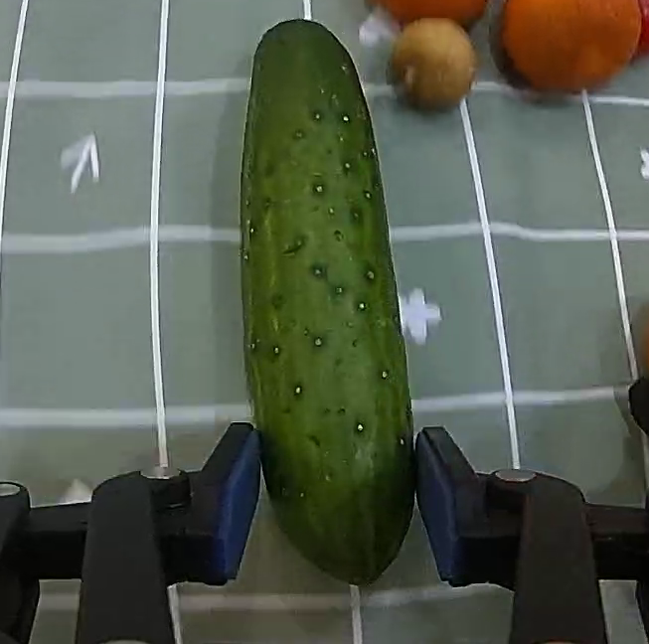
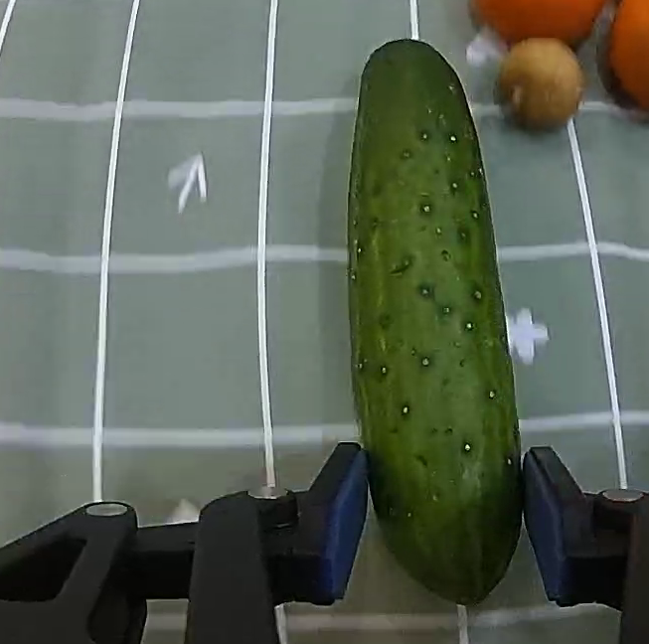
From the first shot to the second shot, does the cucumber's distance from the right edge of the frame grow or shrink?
shrink
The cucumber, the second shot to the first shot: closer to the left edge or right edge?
left edge
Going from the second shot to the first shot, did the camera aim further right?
yes
